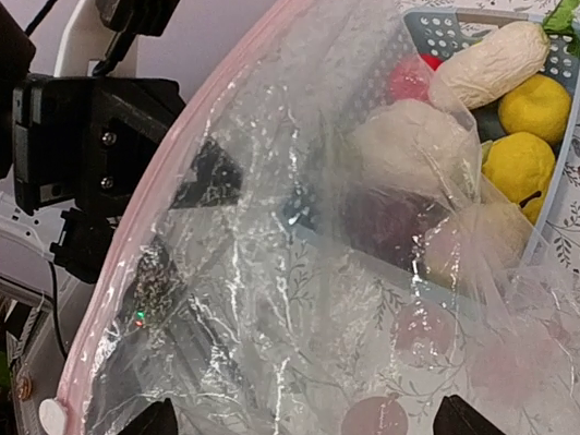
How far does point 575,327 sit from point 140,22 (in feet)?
1.152

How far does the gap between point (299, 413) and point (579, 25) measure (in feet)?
1.477

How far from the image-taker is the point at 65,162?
0.157 meters

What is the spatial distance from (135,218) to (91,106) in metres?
0.073

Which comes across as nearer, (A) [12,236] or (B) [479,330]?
(B) [479,330]

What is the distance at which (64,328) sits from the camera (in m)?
0.609

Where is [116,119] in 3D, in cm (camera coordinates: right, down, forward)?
(-7.7, -4.4, 14.9)

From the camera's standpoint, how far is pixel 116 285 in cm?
10.8

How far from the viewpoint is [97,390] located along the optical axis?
0.105m

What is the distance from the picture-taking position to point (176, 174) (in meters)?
0.116

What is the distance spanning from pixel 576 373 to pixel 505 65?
25.2 cm

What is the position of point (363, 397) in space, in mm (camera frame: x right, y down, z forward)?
(63, 155, 292)

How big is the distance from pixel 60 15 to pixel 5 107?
0.420m

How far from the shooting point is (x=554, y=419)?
20.0 cm

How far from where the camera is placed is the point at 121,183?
0.164 metres

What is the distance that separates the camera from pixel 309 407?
314 mm

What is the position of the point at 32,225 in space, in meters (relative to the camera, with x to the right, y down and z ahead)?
(-0.323, 0.007, 0.389)

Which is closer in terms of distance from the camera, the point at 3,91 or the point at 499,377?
the point at 3,91

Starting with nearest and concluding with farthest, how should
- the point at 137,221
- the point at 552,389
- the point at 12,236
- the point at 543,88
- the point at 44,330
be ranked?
1. the point at 137,221
2. the point at 552,389
3. the point at 543,88
4. the point at 12,236
5. the point at 44,330

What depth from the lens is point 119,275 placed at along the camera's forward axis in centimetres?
10.9

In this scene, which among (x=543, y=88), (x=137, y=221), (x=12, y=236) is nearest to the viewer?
(x=137, y=221)

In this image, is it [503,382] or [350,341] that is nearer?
[503,382]
